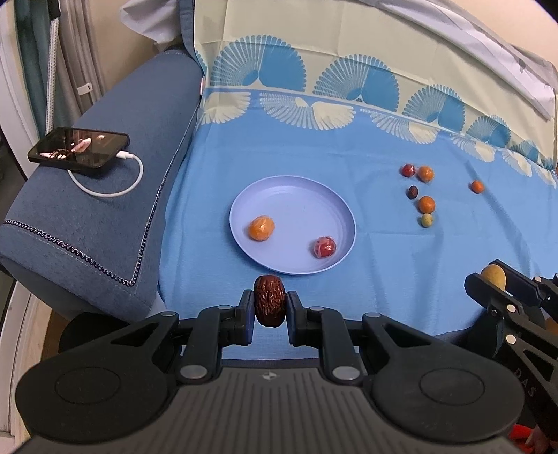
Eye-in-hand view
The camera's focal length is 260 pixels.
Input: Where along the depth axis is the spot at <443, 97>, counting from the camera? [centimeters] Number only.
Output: 63.1
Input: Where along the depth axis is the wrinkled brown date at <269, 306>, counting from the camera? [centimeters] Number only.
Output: 13.0
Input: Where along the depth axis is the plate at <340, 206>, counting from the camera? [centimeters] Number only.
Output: 42.8
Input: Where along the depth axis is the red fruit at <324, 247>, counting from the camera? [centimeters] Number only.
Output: 36.8
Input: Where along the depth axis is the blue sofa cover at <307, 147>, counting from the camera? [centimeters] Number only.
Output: 55.9
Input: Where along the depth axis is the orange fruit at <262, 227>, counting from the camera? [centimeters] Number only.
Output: 37.6
